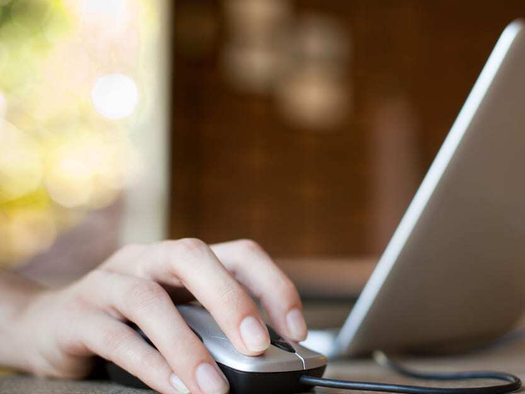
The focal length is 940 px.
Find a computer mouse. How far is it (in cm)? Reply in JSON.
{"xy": [244, 366], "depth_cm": 41.7}
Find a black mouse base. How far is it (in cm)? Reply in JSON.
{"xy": [238, 381], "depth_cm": 42.1}
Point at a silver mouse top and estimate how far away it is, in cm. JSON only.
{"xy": [244, 362], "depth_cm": 41.7}
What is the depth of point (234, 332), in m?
0.423
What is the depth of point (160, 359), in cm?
43.4
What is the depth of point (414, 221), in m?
0.484
